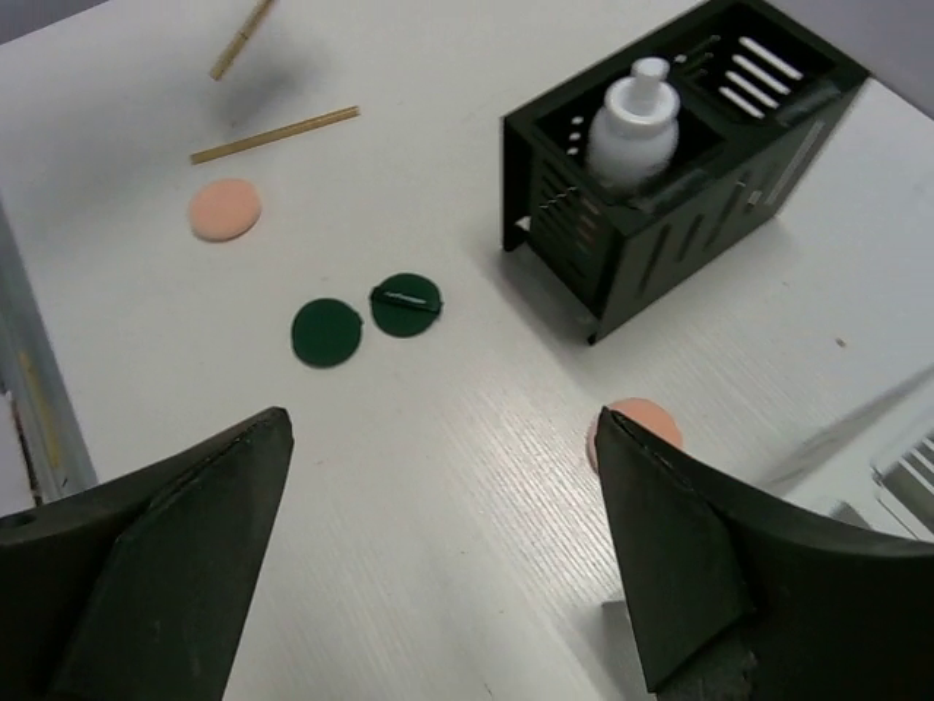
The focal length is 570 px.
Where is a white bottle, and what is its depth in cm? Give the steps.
Pixel: (634, 130)
Opposite edges: (601, 109), (676, 145)
Apparent size = √((676 - 601)² + (145 - 109)²) = 83 px
True size ≈ 4.4 cm
Distance from the camera = focal length × true size / apparent size = 570 × 4.4 / 83 = 30.2 cm
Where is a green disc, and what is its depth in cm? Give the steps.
Pixel: (326, 327)
Opposite edges: (291, 332), (361, 332)
Apparent size = 361 - 291 = 70 px
True size ≈ 5.2 cm
Distance from the camera = focal length × true size / apparent size = 570 × 5.2 / 70 = 42.3 cm
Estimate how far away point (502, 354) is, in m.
0.407
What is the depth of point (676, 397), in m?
0.386
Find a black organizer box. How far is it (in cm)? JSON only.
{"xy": [618, 269], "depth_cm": 31.7}
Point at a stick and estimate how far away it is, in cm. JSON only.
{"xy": [348, 113], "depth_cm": 51.1}
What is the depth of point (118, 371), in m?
0.418
